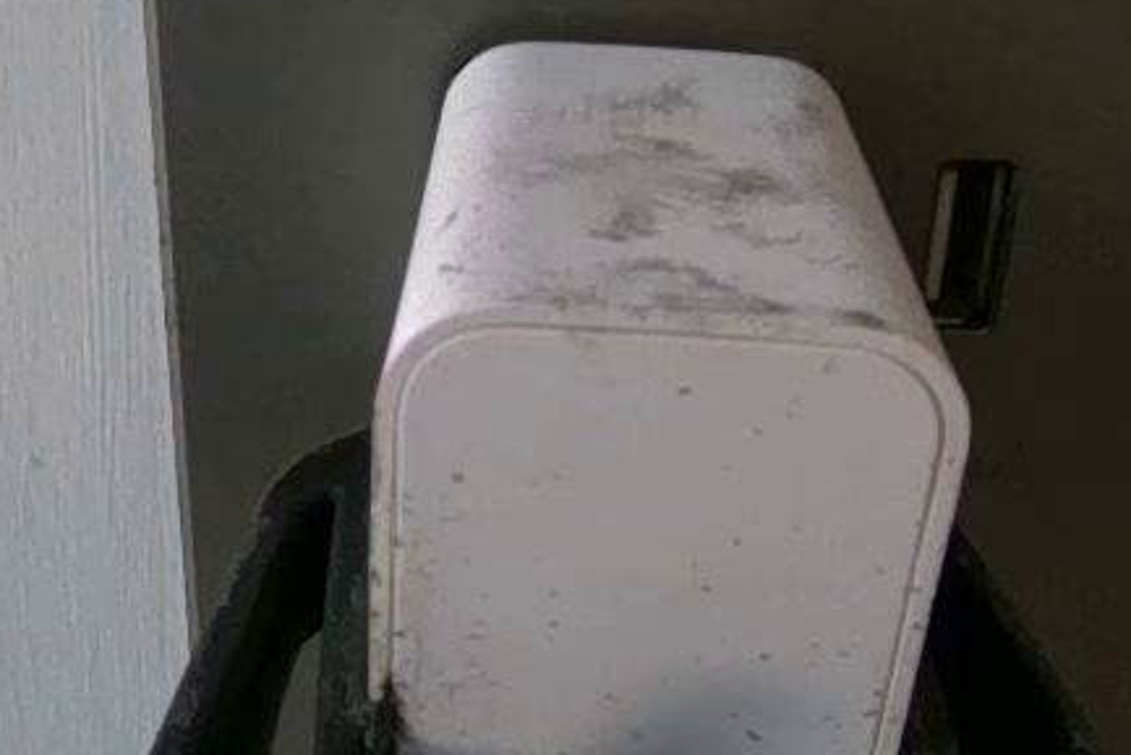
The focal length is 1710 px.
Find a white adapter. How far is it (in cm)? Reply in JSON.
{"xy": [675, 424], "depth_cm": 8.8}
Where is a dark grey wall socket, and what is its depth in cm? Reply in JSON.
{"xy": [1069, 14], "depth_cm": 12.5}
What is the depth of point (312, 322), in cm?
13.3
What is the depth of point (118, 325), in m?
0.143
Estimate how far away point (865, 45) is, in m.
0.125
